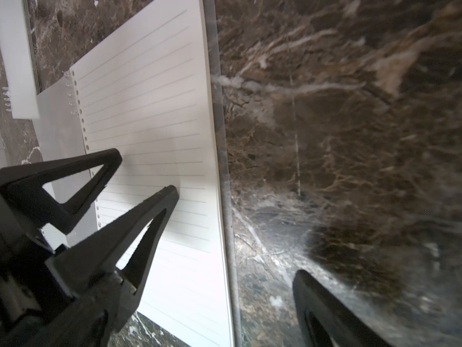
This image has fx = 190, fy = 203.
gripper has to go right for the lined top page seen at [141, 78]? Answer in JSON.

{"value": false}

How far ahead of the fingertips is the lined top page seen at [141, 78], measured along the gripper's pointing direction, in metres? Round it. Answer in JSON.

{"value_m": 0.11}

